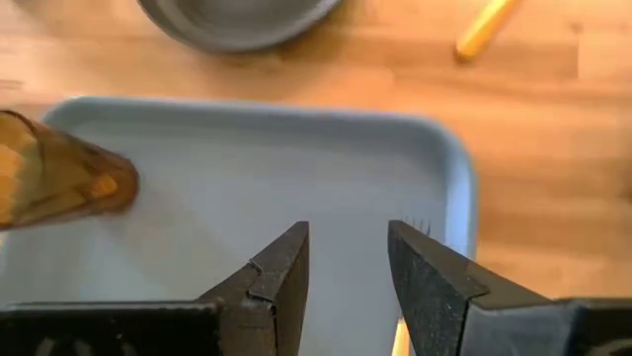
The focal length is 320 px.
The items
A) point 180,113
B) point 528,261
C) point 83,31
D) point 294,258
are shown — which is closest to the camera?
point 294,258

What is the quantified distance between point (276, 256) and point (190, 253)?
282 millimetres

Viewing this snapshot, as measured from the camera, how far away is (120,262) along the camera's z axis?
332 mm

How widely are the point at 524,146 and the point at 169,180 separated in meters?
0.355

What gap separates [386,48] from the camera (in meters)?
0.326

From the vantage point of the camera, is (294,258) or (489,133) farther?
(489,133)

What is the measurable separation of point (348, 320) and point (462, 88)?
0.249 meters

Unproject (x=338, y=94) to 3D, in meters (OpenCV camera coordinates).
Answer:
(0.017, -0.086, 0.327)

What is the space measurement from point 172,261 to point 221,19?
26.2 centimetres

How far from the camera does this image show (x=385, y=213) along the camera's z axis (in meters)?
0.306

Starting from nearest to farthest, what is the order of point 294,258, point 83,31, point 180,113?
point 294,258 → point 180,113 → point 83,31

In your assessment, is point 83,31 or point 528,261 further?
point 83,31

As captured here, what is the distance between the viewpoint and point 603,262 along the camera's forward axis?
28.3 centimetres

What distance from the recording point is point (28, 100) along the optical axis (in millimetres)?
367

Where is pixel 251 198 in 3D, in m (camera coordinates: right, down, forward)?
(-0.071, 0.020, 0.323)

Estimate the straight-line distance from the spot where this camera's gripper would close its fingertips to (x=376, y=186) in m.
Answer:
0.206

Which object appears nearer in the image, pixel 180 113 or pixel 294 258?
pixel 294 258

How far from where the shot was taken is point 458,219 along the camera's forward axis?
28.7 centimetres

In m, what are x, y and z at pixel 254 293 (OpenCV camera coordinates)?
(-0.013, 0.022, 0.060)

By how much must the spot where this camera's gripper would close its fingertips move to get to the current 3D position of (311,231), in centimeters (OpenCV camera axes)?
(-2.0, 3.3, 20.3)

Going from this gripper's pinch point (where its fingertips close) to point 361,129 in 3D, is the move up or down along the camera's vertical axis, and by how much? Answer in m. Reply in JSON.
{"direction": "up", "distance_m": 0.066}

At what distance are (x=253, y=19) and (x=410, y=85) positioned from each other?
18.3cm

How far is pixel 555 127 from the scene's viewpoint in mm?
300

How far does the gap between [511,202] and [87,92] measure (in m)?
0.462

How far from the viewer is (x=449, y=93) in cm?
31.4

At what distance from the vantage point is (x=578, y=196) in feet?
0.955

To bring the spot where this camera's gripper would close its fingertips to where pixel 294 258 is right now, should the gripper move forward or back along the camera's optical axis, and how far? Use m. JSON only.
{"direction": "back", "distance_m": 0.034}
